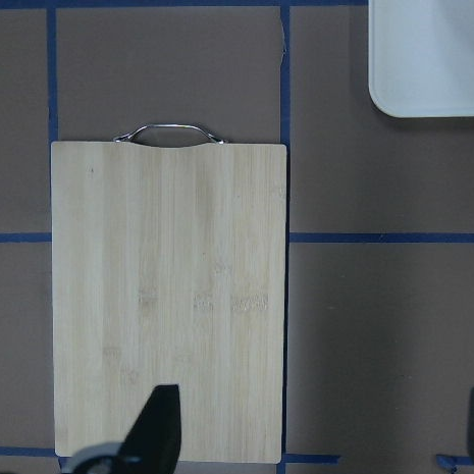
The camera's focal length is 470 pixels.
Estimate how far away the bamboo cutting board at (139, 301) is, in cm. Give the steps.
Physical size ≈ 24.2 cm
Edges: (53, 300), (283, 303)
Size in the image = √((283 - 53)² + (303 - 300)²) = 230 px
Distance = focal length × physical size / size in the image = 470 × 24.2 / 230 = 49.5 cm
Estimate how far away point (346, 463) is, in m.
0.51
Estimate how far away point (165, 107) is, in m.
0.49
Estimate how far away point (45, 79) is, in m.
0.49
